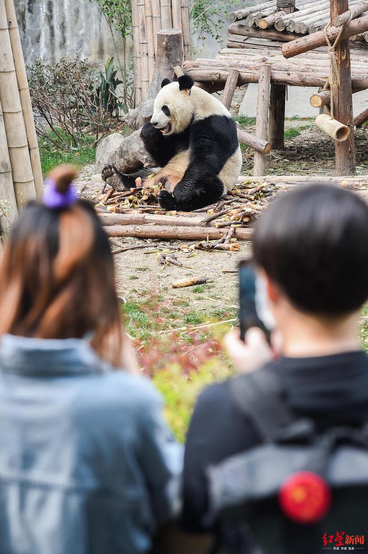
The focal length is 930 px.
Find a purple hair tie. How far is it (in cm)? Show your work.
Position in the image: (58, 196)
Opposite edges: (44, 191), (77, 200)
Apparent size = √((77 - 44)² + (200 - 191)²) = 34 px
True size ≈ 5.5 cm
Depth = focal length × true size / apparent size = 930 × 5.5 / 34 = 150.4 cm
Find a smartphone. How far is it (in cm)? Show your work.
Position in the image: (248, 300)
Opposite edges: (243, 340), (244, 260)
Apparent size = √((244 - 243)² + (340 - 260)²) = 80 px
True size ≈ 14.1 cm
Depth = focal length × true size / apparent size = 930 × 14.1 / 80 = 163.9 cm
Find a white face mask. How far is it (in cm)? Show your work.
Position in the image: (263, 303)
Opposite edges: (257, 273), (269, 330)
Apparent size = √((269 - 257)² + (330 - 273)²) = 58 px
True size ≈ 9.7 cm
Depth = focal length × true size / apparent size = 930 × 9.7 / 58 = 155.5 cm
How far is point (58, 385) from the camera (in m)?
1.48
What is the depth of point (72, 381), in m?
1.48
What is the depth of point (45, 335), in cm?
149.1
